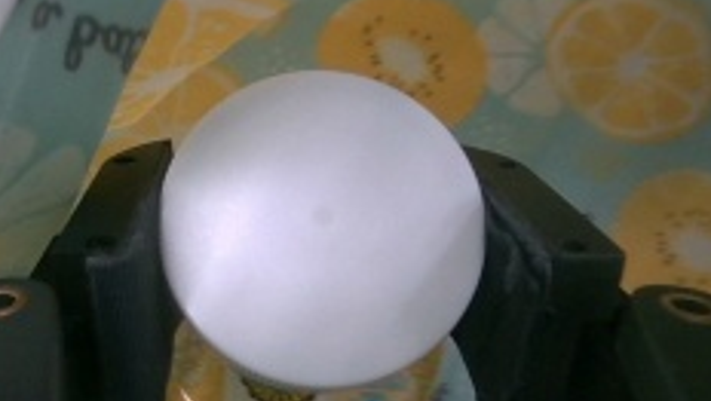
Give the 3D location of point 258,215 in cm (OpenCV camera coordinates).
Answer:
(-1.1, 0.2, 7.3)

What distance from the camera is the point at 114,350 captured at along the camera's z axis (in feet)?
0.24

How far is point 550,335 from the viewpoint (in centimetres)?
8.0

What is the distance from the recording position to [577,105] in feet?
0.65

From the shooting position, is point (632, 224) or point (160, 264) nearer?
point (160, 264)

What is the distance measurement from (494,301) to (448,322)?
0.01m

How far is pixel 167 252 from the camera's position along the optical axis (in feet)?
0.25

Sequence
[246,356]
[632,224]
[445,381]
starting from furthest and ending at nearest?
[632,224], [445,381], [246,356]

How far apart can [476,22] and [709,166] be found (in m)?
0.07

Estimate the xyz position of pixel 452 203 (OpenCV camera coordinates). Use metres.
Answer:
(0.011, 0.001, 0.081)

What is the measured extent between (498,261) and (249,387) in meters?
0.07

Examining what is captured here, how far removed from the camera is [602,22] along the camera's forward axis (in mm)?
210

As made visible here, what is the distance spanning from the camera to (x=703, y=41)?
0.21 m

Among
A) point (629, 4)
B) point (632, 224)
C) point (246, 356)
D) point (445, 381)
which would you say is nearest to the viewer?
point (246, 356)

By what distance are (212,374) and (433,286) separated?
77mm

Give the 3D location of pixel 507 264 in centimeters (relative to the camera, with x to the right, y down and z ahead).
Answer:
(1.8, 0.8, 8.6)

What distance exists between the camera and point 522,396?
8.3cm

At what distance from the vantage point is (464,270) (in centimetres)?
8.0

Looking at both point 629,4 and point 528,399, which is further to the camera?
point 629,4

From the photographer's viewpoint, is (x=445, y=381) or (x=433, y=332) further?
(x=445, y=381)

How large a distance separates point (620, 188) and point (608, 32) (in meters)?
0.05

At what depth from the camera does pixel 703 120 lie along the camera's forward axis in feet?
0.66
